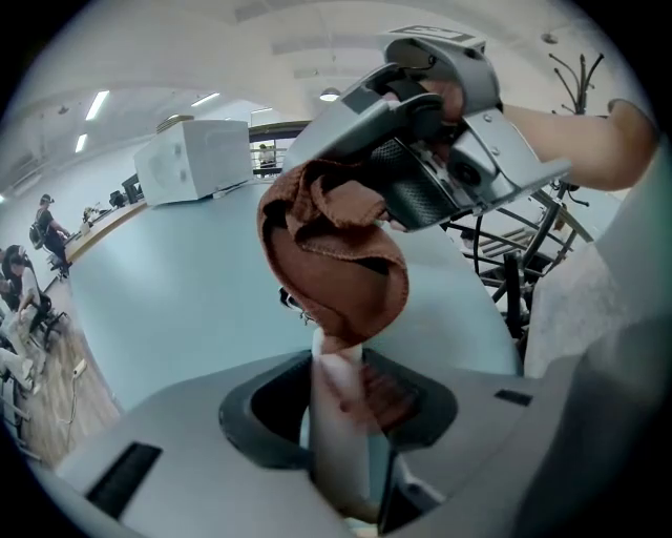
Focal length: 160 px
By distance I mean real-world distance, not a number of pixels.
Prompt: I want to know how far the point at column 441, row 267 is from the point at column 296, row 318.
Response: 7.9 inches.

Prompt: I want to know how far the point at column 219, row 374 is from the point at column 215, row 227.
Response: 11.5 inches.

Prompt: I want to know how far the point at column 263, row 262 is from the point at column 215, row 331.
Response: 3.9 inches.

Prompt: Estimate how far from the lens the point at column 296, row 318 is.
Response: 5.2 inches.

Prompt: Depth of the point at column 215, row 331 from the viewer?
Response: 4.5 inches.

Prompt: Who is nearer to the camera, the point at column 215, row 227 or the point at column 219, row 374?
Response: The point at column 219, row 374.

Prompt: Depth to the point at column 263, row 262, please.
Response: 7.4 inches.

